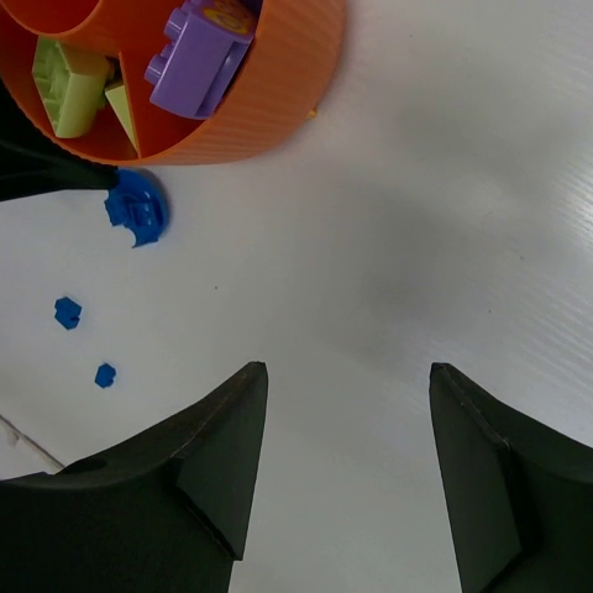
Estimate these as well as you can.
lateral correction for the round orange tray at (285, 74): Left
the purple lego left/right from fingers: 4.1 centimeters to the left
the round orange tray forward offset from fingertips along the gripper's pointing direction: 11.8 centimeters
